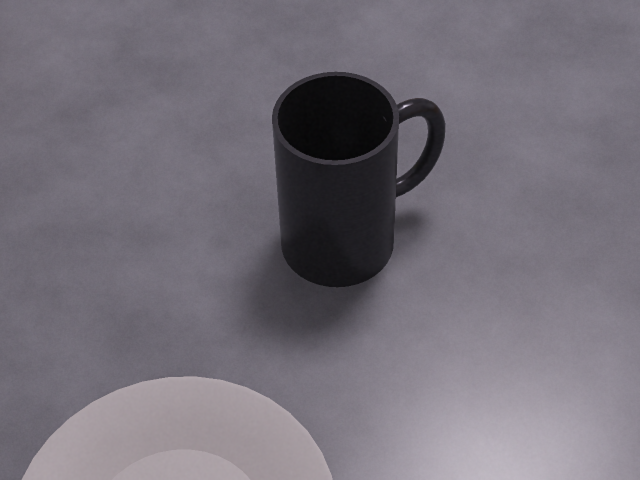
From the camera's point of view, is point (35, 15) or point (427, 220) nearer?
point (427, 220)

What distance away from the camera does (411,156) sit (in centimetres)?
76.9

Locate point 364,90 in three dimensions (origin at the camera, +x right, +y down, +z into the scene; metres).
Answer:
(0.024, -0.079, 0.668)

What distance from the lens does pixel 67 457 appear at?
0.63m

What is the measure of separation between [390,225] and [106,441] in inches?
7.60

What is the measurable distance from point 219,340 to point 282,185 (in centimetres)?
9.4

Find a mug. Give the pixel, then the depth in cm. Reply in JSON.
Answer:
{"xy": [348, 194], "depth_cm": 64.6}

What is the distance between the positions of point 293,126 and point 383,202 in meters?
0.07

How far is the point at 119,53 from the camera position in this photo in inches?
32.68

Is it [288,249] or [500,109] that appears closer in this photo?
[288,249]

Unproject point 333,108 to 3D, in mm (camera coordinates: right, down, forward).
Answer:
(7, -72, 685)

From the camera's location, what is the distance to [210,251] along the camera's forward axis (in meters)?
0.73

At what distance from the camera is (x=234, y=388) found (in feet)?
2.13

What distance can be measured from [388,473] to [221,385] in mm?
97

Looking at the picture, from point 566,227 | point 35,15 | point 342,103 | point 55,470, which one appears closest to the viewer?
point 55,470

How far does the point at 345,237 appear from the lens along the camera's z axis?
67.5 cm

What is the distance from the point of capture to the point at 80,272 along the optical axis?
28.36 inches

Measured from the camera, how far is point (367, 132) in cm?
69.2
